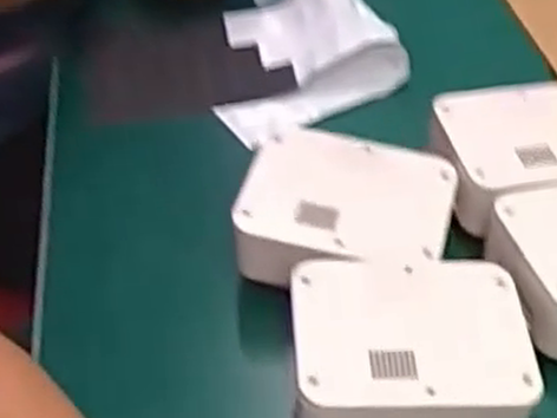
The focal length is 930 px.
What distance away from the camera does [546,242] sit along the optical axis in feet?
1.724

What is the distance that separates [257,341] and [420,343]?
0.128 metres

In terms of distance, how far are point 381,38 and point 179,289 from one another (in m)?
0.255

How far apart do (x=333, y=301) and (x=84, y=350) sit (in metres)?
0.313

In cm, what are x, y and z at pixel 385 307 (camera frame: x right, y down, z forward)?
(5.9, 5.4, 51.1)

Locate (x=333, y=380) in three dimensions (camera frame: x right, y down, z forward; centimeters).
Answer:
(2.8, 8.6, 46.8)

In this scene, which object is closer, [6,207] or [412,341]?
[412,341]

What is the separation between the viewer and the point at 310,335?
19.20 inches

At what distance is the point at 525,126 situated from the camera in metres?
0.606

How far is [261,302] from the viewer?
58.1 centimetres

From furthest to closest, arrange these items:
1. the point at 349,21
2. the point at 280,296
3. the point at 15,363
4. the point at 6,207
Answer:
the point at 6,207 → the point at 349,21 → the point at 280,296 → the point at 15,363

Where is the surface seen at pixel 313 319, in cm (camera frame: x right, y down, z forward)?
(1.9, 5.9, 49.8)

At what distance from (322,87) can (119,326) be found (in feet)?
0.817

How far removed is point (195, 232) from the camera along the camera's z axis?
75.5cm

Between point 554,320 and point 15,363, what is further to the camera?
point 554,320

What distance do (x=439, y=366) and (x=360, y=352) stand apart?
0.136 ft

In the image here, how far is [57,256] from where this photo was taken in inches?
31.02

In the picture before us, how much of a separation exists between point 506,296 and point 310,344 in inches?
4.63

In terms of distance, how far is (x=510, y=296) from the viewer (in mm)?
516

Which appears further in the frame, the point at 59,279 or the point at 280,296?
the point at 59,279

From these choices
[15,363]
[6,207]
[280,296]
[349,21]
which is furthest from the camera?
[6,207]

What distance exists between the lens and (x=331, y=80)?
729mm

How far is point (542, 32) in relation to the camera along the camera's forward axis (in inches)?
31.95
